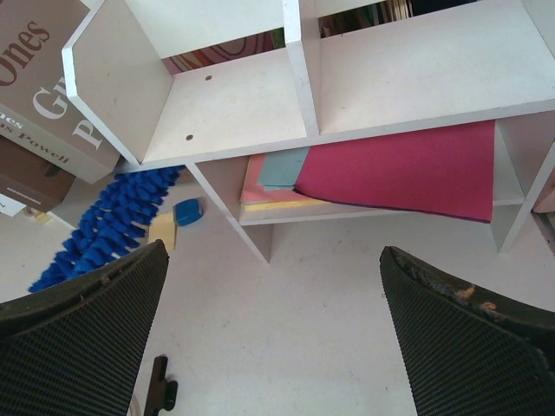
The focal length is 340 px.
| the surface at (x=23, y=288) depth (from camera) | 66.3cm |
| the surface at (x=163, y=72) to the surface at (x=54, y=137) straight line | 15.4cm |
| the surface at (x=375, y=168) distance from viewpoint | 39.4cm |
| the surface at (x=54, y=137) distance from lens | 29.6cm |
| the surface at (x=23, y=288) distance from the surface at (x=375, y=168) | 69.2cm |
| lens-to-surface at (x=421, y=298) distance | 11.0cm |
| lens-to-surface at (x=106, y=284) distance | 9.8cm |
